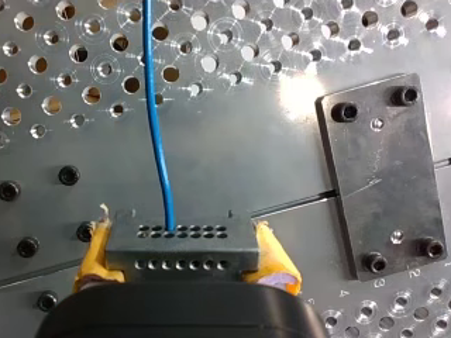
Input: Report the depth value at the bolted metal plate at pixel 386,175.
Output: 217mm
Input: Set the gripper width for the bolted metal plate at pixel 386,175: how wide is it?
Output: 51mm
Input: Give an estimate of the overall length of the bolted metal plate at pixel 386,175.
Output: 100mm
